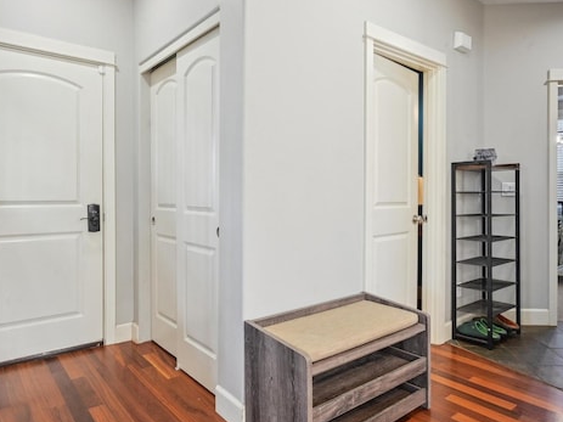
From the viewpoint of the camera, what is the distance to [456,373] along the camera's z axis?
8.22ft

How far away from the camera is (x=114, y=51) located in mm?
3032

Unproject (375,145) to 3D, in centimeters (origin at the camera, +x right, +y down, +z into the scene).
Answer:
(61, -43, 257)

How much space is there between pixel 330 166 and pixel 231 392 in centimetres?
129

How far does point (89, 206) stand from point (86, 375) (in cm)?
114

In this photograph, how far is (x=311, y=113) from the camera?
2149mm

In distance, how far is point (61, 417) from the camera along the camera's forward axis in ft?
6.81

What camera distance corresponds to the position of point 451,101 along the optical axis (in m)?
3.09

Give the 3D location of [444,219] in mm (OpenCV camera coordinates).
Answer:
(1242, 63, 2994)

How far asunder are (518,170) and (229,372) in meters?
2.75

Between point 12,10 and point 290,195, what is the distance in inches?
88.5

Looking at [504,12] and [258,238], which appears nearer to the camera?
[258,238]

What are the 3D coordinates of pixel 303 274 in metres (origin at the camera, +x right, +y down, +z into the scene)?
(0.12, 0.34, 2.14)

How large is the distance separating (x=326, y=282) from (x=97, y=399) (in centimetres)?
141

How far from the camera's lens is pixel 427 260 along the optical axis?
2989 millimetres

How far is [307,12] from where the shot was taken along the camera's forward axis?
6.90 ft

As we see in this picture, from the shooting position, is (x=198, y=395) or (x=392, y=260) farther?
(x=392, y=260)

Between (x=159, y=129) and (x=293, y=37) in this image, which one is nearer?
(x=293, y=37)

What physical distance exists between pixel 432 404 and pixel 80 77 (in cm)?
310

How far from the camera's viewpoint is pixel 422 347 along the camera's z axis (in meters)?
2.12

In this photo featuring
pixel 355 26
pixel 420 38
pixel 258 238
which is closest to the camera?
pixel 258 238

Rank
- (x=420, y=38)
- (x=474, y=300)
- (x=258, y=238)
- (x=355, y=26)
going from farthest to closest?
1. (x=474, y=300)
2. (x=420, y=38)
3. (x=355, y=26)
4. (x=258, y=238)

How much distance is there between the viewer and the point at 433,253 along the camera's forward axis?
2.97 meters
